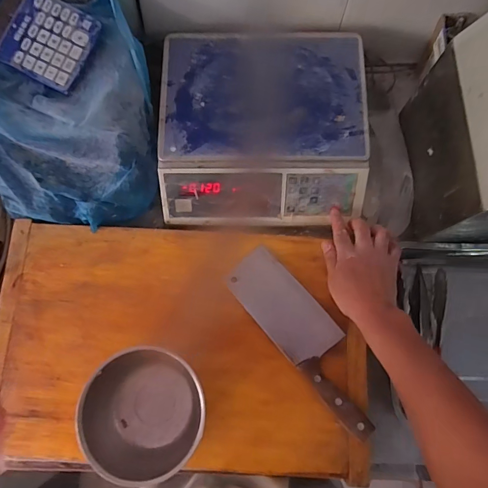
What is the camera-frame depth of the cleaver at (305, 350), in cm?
53.8
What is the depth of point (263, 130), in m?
0.55
